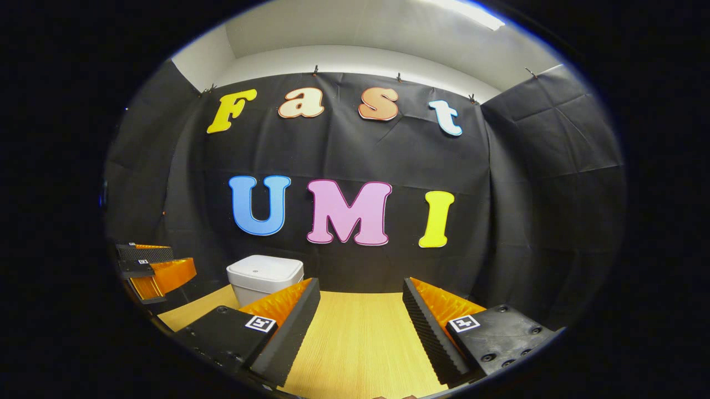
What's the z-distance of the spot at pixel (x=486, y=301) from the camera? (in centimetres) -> 64.9
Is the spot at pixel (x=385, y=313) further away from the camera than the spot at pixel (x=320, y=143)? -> No
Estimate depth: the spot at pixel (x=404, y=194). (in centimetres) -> 72.9
